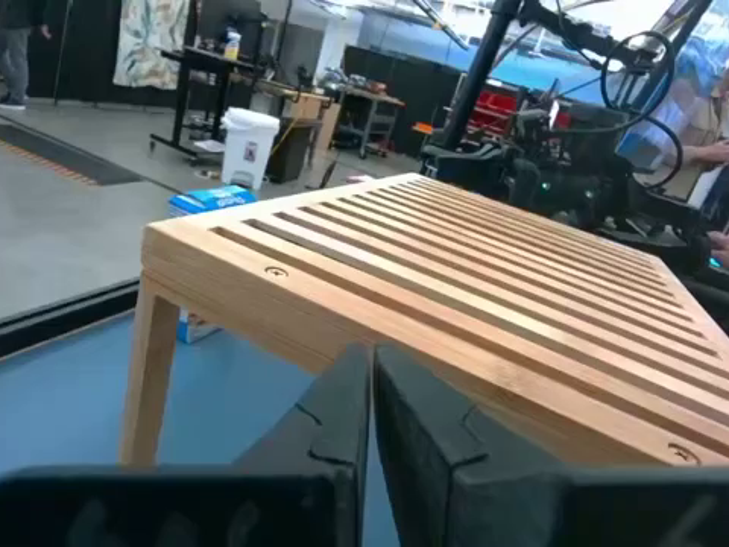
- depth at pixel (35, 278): 194.2 cm
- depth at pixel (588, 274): 31.6 cm
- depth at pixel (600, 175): 66.0 cm
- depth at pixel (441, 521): 6.2 cm
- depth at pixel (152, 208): 305.6 cm
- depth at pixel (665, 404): 17.4 cm
